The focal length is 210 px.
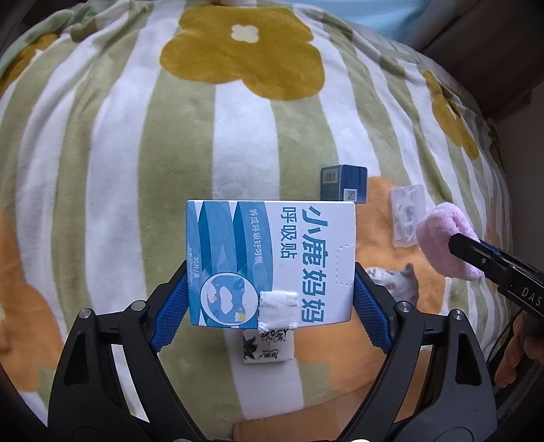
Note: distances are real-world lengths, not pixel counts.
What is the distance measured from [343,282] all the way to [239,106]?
20.5 cm

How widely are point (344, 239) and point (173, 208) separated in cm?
14.8

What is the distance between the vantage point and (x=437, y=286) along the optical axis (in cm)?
23.2

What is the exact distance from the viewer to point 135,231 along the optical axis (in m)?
0.16

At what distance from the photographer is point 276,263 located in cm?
9.6

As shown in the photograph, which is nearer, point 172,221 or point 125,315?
point 125,315

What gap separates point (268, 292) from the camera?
3.70 inches

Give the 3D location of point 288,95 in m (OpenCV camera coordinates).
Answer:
(0.020, -0.144, 0.242)

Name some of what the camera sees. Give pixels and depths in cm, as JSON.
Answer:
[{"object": "small printed white packet", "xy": [269, 347], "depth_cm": 15.8}]

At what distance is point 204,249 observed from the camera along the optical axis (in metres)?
0.10

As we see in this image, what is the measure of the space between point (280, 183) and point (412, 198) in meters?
0.19

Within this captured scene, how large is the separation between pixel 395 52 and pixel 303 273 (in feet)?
2.10

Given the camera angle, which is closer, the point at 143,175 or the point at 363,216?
the point at 143,175

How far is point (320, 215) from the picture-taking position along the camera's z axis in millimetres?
100

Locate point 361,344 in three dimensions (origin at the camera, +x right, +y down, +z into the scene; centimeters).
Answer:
(10.3, 15.9, 19.0)

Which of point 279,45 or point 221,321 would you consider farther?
point 279,45

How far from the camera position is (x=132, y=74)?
7.31 inches

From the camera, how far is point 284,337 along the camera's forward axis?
0.16 m
